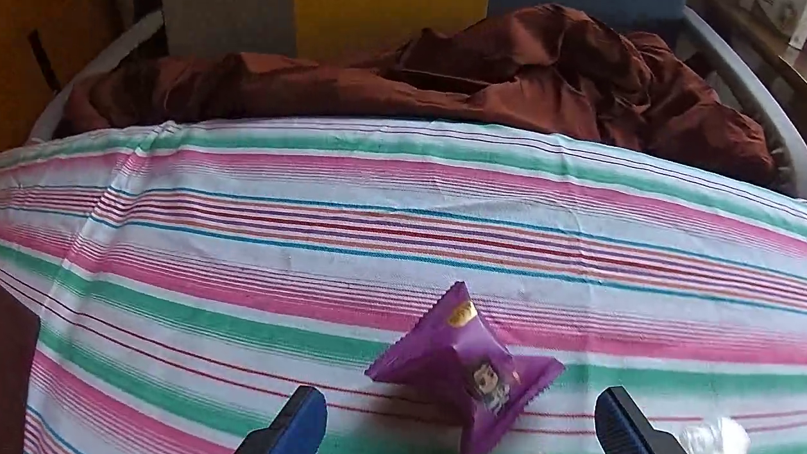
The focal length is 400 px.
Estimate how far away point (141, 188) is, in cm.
22.3
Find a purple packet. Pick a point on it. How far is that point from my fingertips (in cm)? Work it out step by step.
Where the fingertips would meet: at (463, 390), depth ≈ 12.9 cm
Purple packet: at (453, 354), depth ≈ 14.1 cm
Forward = object depth − fingertip depth = 14.1 − 12.9 = 1.2 cm
Right of the fingertips ≈ -0.3 cm
Down from the fingertips ≈ -1.0 cm
Total distance = √(forward² + right² + down²) = √(1.2² + (-0.3)² + (-1.0)²) = 1.6 cm
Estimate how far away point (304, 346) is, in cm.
17.2
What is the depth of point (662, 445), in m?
0.078
